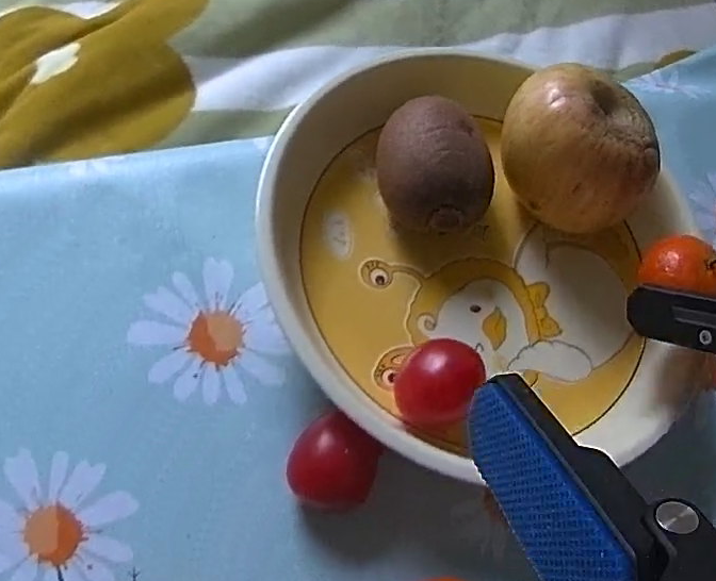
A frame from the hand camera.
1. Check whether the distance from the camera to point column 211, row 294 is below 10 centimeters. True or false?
False
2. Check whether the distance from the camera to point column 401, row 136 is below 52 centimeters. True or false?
True
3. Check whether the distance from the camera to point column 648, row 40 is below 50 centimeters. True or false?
False
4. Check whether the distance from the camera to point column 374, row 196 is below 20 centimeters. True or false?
False
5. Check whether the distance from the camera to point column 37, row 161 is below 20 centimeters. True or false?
False
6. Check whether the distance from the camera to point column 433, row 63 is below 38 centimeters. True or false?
True
